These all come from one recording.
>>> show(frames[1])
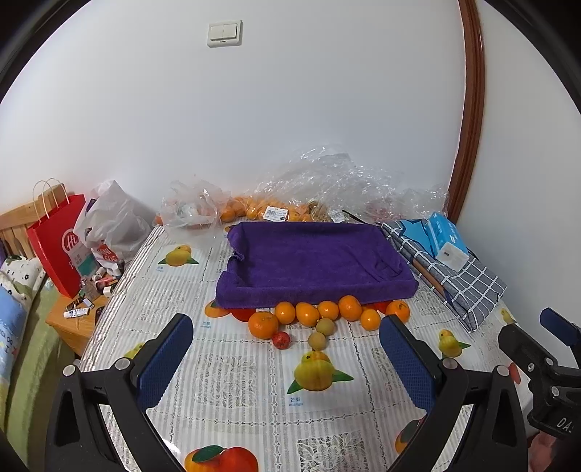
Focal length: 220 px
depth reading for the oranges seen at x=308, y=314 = 12.3 inches.
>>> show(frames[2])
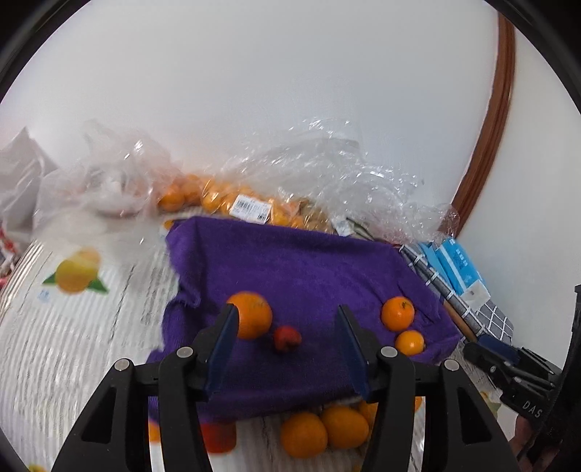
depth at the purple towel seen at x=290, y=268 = 10.9 inches.
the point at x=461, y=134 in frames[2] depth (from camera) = 17.2 inches.
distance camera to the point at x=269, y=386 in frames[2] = 5.9 inches.
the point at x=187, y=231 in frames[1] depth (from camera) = 19.7 inches.
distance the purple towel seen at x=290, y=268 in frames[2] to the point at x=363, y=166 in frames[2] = 10.9 inches.
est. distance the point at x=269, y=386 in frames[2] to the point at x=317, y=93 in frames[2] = 17.6 inches.
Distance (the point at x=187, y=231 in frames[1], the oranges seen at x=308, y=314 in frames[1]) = 14.1 inches.
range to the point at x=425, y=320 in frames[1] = 13.0 inches.
